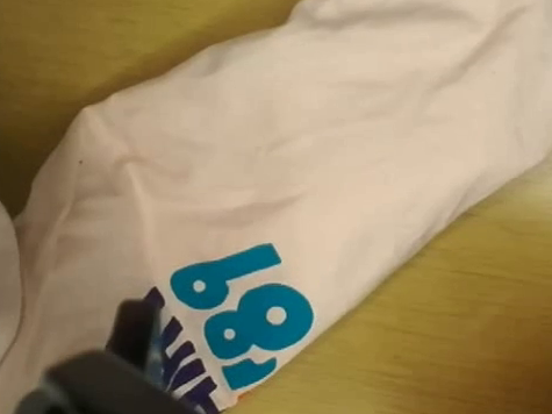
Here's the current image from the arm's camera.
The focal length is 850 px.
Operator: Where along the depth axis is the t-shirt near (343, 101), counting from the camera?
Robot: 36.5 centimetres
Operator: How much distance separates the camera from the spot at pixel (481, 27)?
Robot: 36.4 centimetres
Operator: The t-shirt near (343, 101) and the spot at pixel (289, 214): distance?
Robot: 5.4 centimetres
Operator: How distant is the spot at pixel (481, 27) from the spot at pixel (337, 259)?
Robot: 11.6 centimetres
